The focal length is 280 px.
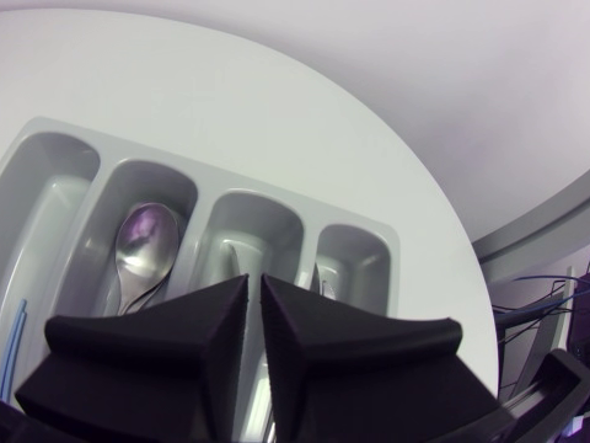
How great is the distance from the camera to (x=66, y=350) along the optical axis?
35 mm

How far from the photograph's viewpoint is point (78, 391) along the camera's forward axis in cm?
2.9

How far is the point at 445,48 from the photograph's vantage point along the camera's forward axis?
39.8 cm

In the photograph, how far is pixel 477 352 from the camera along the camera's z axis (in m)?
0.299

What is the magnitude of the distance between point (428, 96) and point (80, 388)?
0.619 m

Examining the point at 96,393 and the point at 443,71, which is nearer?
the point at 96,393

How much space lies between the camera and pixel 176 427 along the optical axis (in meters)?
0.029

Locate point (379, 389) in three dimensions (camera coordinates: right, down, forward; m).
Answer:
(0.015, 0.028, 0.040)

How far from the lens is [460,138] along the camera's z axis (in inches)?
21.50

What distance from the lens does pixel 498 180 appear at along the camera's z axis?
609 mm

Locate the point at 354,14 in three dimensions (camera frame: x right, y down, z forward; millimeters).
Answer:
(117, -352, 379)

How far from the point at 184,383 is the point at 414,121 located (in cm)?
61.8

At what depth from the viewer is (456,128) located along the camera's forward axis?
52.9cm

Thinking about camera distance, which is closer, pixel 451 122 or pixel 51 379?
pixel 51 379

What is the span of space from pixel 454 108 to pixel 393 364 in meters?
0.615

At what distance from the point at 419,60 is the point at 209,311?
0.556 m

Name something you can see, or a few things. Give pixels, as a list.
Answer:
- organizer [49,160]
- spoon [146,246]

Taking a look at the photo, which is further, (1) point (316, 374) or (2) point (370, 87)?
(2) point (370, 87)
